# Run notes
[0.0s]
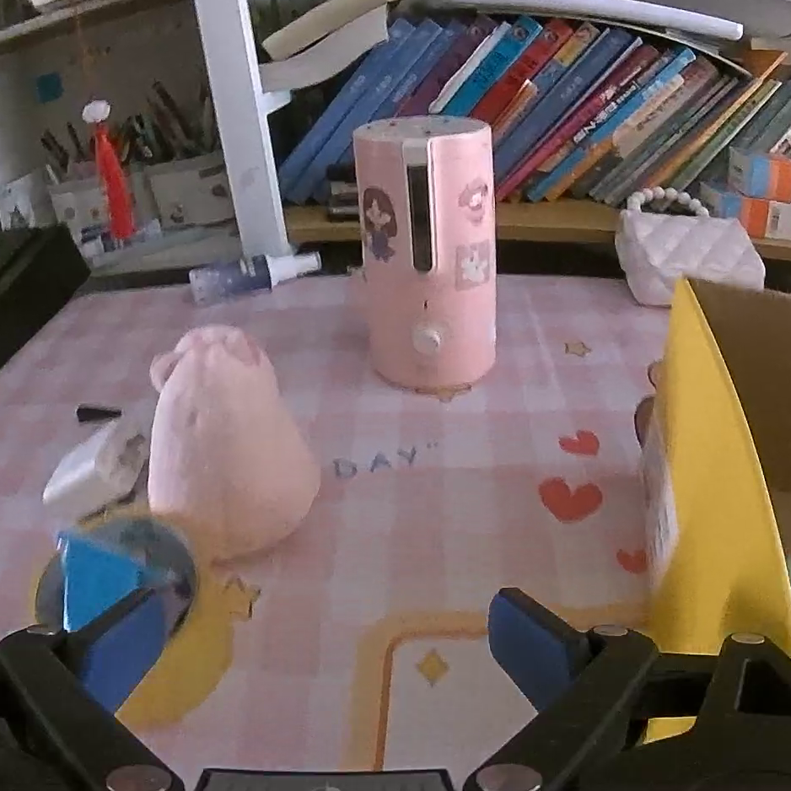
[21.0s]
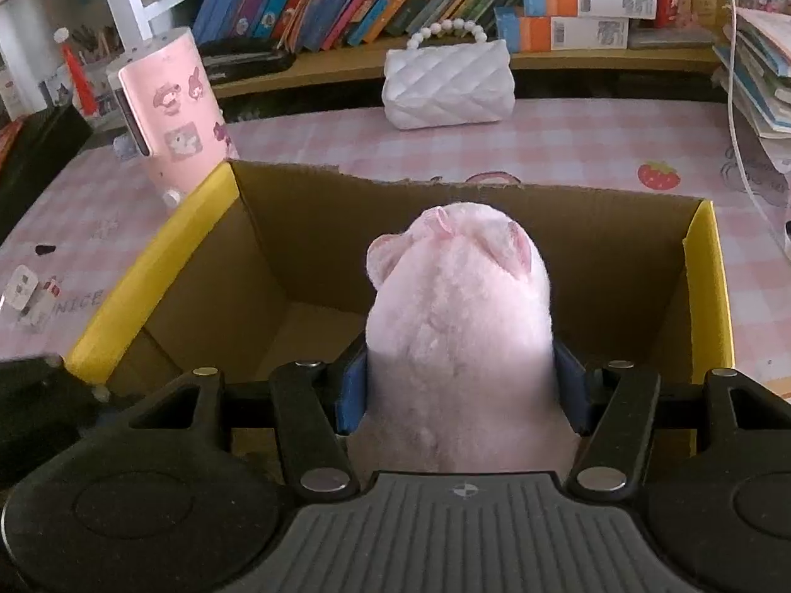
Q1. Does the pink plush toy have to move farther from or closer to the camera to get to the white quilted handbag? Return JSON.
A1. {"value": "farther"}

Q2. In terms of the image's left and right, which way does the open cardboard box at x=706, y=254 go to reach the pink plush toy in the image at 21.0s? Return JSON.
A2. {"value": "left"}

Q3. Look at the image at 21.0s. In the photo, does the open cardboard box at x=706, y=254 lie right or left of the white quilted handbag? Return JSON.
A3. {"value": "right"}

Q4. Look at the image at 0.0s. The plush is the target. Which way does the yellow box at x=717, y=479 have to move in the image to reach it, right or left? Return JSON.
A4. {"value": "left"}

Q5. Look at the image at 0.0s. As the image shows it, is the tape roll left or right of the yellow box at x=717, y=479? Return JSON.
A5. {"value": "left"}

